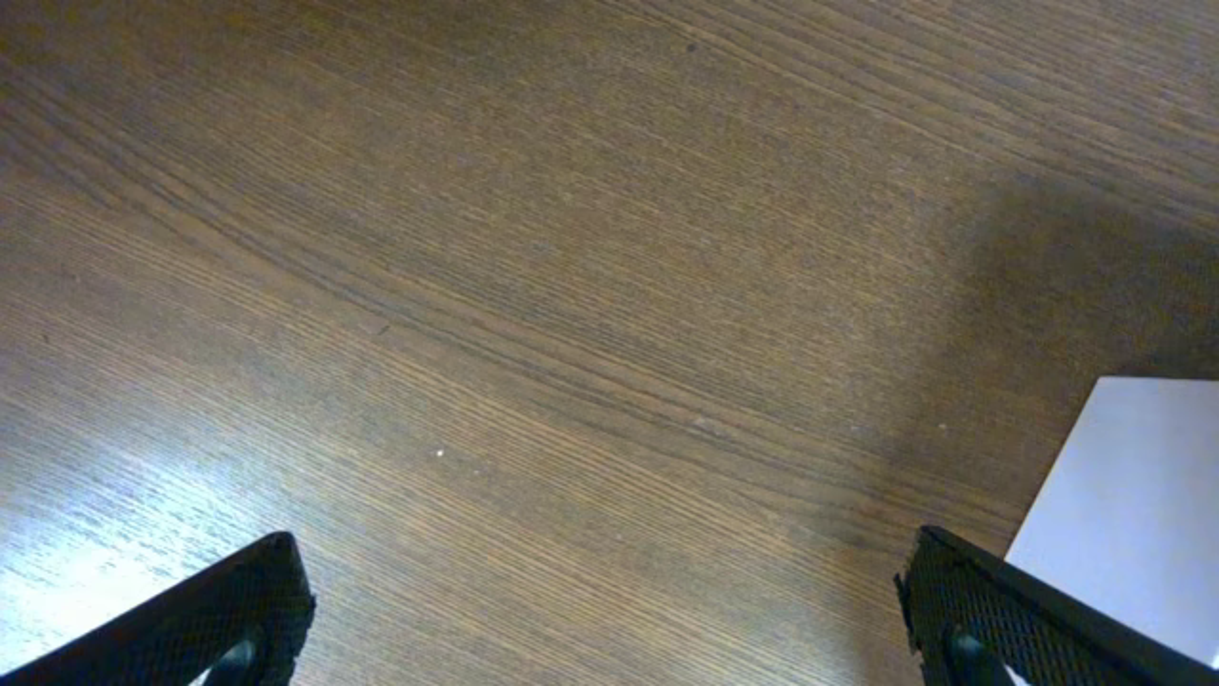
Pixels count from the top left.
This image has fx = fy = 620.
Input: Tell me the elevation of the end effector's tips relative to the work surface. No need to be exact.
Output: 171 millimeters
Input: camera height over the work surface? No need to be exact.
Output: 267 millimeters
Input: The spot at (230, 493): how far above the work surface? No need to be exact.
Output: 0 millimeters
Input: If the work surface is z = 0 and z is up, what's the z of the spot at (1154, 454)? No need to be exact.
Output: 47 millimeters
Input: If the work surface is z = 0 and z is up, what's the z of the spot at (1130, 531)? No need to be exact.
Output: 52 millimeters
